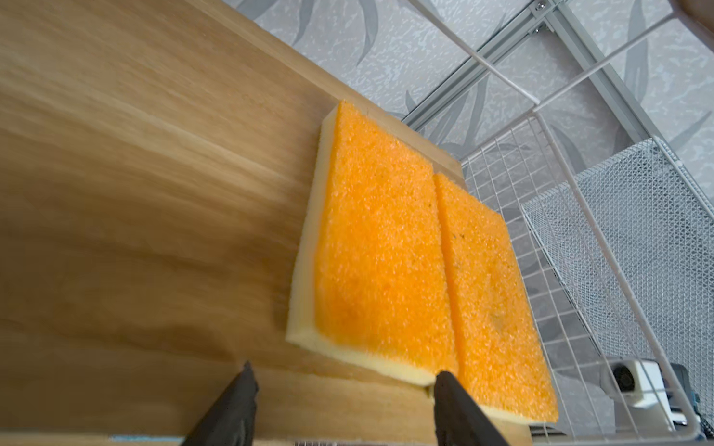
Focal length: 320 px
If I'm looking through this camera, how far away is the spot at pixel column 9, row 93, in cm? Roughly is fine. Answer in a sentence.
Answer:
The distance between the lens and the spot at pixel column 9, row 93 is 9 centimeters.
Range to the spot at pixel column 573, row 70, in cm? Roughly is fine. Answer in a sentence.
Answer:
Measured from the camera, the spot at pixel column 573, row 70 is 54 centimeters away.
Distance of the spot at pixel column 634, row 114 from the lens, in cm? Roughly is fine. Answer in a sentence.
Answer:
The spot at pixel column 634, row 114 appears at a camera distance of 48 centimeters.
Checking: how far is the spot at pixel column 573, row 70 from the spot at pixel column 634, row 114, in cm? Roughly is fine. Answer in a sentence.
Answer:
Measured point to point, the spot at pixel column 573, row 70 and the spot at pixel column 634, row 114 are 12 centimeters apart.
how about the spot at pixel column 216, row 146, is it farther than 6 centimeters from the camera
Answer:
Yes.
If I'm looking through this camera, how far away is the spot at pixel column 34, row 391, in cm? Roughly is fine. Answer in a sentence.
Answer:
The camera sees the spot at pixel column 34, row 391 at a depth of 7 centimeters.
